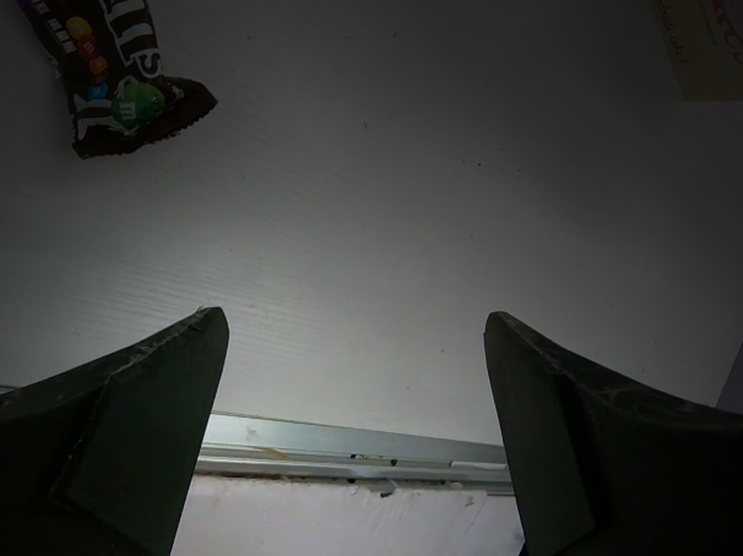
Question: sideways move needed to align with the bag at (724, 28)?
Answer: right 272 mm

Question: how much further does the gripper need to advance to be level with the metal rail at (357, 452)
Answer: 34 mm

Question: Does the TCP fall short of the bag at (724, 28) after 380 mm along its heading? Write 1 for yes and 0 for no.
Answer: 0

